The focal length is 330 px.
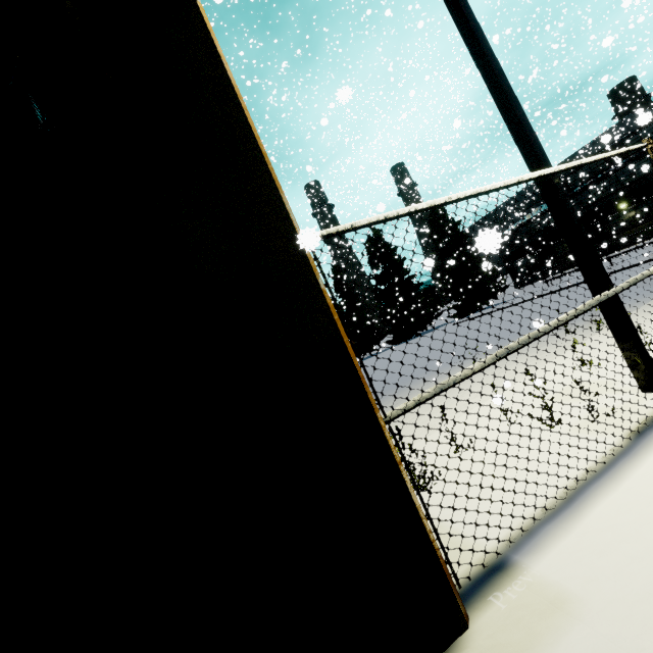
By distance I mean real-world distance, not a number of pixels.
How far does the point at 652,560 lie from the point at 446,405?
18.3 feet

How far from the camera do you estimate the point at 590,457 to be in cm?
331

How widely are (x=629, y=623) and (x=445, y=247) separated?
3746cm

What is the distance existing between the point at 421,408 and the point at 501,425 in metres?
3.33

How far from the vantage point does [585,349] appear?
6773 mm

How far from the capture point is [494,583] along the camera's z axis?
2375mm

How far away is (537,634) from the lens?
1933 mm

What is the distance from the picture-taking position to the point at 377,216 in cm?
292

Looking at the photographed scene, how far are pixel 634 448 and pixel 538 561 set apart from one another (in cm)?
170

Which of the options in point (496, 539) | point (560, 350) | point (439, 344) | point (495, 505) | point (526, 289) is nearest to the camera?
point (496, 539)

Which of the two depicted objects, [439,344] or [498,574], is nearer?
[498,574]

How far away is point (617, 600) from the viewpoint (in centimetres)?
193

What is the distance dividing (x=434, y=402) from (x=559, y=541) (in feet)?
19.1

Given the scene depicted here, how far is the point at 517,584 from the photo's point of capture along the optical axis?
2.30 metres

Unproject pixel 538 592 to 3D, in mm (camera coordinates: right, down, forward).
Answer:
(1408, 1768, 2172)

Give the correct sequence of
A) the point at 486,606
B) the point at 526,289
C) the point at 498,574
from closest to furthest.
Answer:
the point at 486,606
the point at 498,574
the point at 526,289

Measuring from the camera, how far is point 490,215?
79438mm

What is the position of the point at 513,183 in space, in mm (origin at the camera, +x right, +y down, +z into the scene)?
(2079, -1592, 3625)

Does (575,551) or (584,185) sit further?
(584,185)

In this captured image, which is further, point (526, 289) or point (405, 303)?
point (526, 289)

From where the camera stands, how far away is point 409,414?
8.10m

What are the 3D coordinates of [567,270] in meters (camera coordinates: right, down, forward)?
(26.61, -6.13, 36.00)

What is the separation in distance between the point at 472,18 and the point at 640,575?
20.4 feet
